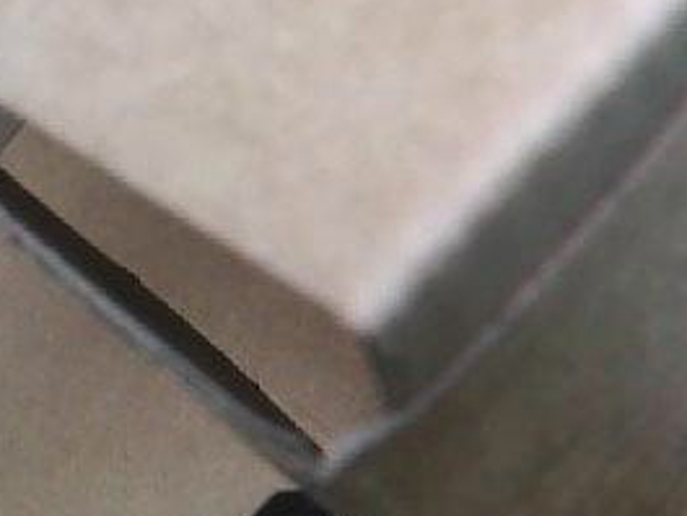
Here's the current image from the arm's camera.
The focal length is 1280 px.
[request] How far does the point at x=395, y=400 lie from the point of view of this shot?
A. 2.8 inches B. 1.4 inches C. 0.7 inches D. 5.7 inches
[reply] A
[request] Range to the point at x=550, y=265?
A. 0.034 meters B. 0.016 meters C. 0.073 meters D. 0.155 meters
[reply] C
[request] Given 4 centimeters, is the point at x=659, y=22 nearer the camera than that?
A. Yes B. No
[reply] B
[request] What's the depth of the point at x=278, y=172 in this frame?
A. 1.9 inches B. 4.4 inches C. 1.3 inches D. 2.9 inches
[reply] D
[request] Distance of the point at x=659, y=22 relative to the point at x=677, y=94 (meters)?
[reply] 0.006 meters
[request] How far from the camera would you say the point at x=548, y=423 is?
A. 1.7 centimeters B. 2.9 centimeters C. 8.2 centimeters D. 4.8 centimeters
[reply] C
